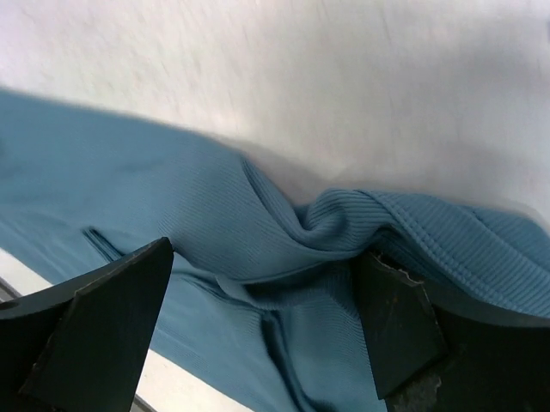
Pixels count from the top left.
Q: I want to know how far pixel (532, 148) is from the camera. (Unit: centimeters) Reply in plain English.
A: Maybe 10.6 cm.
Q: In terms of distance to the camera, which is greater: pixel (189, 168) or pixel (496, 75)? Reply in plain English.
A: I think pixel (189, 168).
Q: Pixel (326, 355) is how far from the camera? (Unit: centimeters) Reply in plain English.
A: The camera is 16.7 cm from pixel (326, 355).
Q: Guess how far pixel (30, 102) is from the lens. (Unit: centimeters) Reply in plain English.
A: Looks like 22.6 cm.
